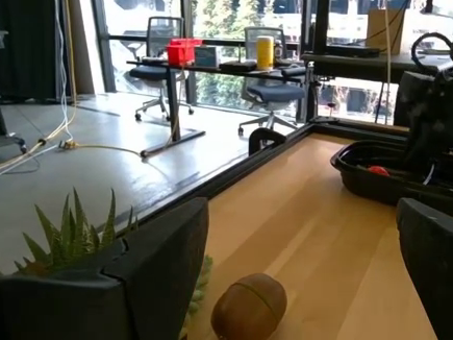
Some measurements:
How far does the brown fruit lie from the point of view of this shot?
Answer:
25.7cm
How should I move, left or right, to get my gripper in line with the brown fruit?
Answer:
left
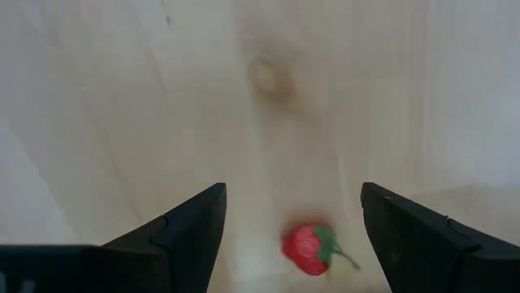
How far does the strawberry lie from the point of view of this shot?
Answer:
16.7cm
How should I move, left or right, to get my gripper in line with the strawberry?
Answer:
right
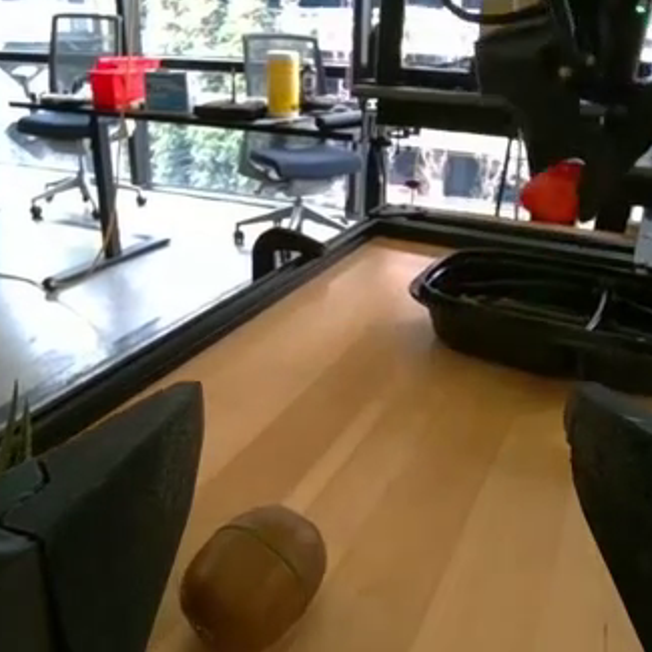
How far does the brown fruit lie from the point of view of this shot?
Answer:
25.5cm
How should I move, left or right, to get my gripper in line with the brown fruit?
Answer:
left
